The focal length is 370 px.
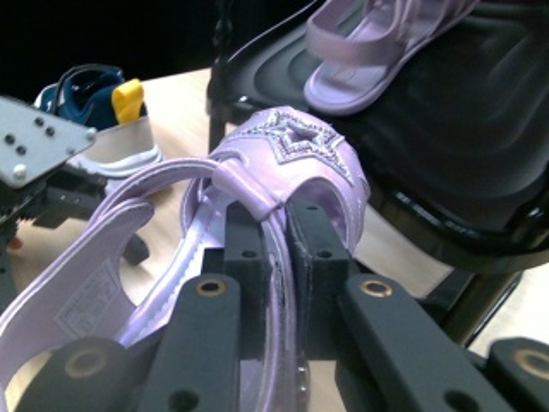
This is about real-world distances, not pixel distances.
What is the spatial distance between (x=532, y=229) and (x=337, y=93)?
0.472 feet

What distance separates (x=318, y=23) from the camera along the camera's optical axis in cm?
26.1

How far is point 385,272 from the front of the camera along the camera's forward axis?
310 millimetres

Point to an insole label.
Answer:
(86, 297)

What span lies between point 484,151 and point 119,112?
10.41 inches

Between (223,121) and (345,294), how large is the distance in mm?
238

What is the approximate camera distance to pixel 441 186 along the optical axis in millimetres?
226

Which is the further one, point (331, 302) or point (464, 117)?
point (464, 117)

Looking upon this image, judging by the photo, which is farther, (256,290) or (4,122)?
(4,122)

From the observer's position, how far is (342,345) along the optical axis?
7.7 centimetres

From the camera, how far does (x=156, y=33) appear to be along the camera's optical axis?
4.372 ft

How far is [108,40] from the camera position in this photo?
1.200m

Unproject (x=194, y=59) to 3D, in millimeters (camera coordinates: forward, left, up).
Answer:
(1529, 334, 613)

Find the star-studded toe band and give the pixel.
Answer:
(297, 143)

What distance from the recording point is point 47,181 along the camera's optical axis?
0.238 metres

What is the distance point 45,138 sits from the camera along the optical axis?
18.5 centimetres

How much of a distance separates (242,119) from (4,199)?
0.540 ft

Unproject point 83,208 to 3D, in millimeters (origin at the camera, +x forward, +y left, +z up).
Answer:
(249, 134, -2)

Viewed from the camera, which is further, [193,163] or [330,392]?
[330,392]
